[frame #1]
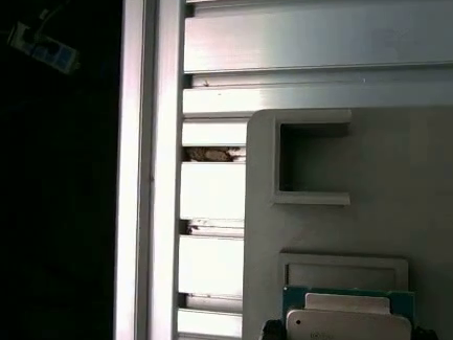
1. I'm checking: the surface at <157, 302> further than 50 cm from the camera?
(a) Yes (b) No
b
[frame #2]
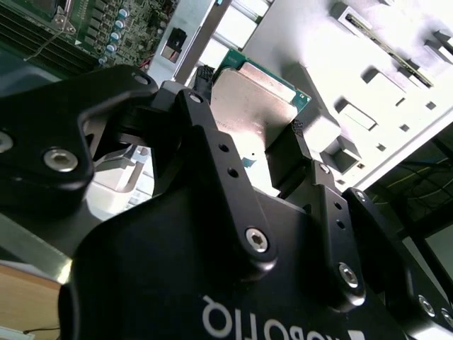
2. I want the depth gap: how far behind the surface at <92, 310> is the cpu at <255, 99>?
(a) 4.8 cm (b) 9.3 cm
b
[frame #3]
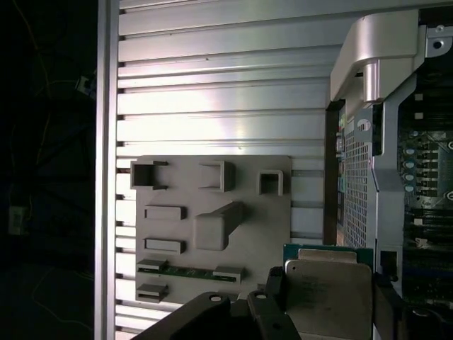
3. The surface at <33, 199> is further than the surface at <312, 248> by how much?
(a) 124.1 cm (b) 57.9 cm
a
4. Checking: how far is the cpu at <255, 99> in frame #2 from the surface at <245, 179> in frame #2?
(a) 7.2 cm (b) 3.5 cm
a
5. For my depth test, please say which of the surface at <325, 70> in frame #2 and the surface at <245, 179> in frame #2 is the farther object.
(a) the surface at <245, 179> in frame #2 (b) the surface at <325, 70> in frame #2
b
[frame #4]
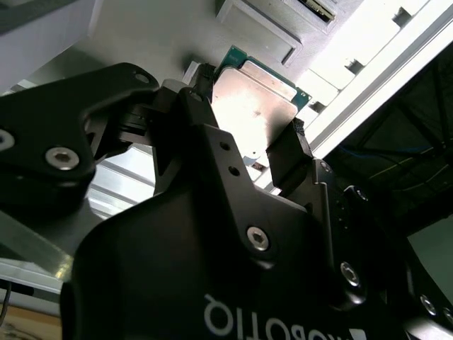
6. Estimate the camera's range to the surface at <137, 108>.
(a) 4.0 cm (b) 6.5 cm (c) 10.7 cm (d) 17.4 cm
c
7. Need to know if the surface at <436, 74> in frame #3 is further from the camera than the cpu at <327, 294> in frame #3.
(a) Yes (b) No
a
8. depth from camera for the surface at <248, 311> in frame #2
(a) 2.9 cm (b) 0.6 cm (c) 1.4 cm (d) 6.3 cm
d
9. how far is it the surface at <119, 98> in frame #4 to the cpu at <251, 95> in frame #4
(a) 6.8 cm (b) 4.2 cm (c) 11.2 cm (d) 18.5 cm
a
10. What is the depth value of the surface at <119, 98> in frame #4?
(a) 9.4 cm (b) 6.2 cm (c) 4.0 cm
a
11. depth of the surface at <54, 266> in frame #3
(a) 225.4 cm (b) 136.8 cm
b
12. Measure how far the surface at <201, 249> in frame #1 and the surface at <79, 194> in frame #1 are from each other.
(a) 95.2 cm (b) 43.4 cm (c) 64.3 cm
a
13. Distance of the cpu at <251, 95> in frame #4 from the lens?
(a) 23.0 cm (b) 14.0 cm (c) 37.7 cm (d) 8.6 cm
b
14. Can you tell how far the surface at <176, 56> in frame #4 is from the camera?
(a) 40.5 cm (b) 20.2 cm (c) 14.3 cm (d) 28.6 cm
b
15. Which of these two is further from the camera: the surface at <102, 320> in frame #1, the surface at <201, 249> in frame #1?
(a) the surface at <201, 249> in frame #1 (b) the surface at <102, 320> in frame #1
b
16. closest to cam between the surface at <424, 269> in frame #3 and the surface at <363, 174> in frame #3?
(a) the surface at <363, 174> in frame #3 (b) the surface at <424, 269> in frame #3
a
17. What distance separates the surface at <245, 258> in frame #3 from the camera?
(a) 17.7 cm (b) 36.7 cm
b
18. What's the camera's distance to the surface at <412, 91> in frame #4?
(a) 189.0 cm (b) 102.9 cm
b
